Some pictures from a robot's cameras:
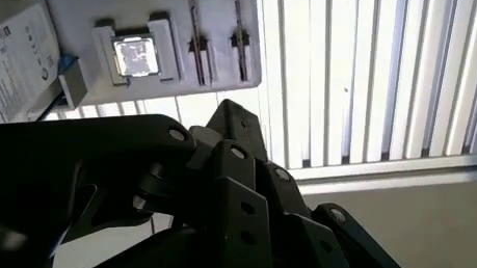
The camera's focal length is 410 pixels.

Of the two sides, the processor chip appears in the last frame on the left.
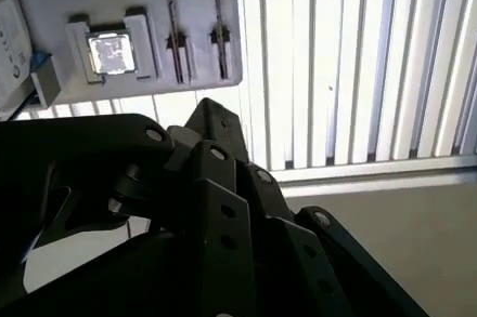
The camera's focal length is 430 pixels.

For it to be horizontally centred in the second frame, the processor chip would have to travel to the right.
